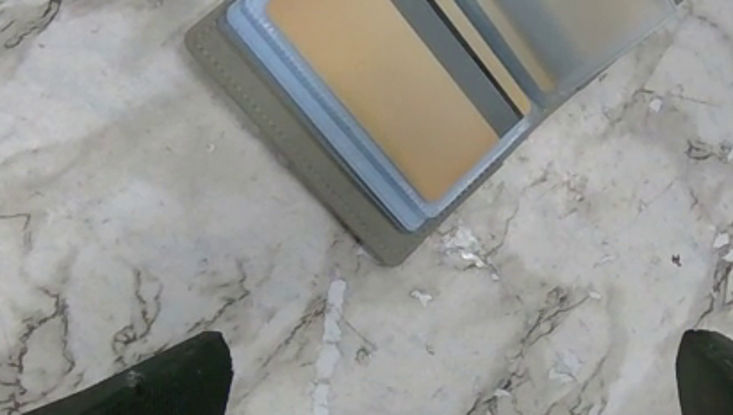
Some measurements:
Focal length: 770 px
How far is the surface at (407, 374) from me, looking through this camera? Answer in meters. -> 0.285 m.
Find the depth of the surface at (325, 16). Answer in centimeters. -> 26.2 cm.
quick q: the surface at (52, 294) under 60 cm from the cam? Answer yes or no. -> Yes.
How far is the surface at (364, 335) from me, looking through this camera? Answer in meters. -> 0.281 m.
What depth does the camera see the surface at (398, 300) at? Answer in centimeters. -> 28.4 cm.
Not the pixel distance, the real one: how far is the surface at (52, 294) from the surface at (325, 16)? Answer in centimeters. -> 12.3 cm.
